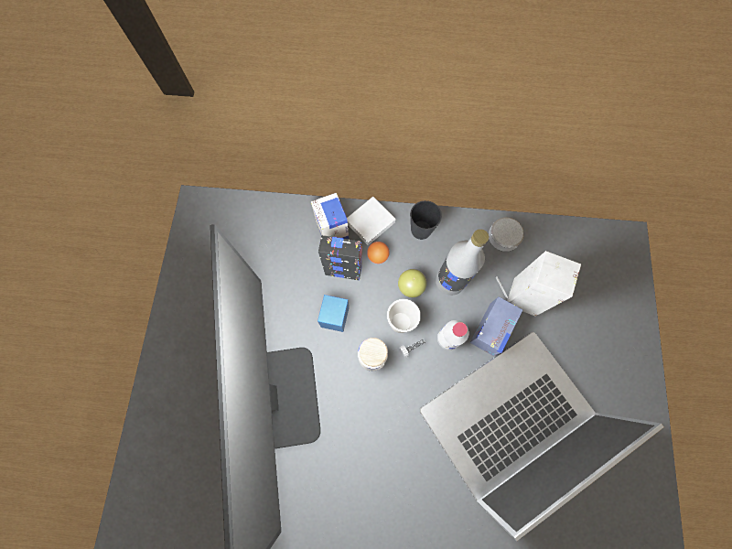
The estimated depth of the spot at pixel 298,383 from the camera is 101.5cm.
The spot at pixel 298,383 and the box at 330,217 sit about 40.1cm from each other.
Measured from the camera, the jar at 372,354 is 93.9cm away.
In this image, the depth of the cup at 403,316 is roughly 107.0cm.
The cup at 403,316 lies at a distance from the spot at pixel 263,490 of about 51.0cm.
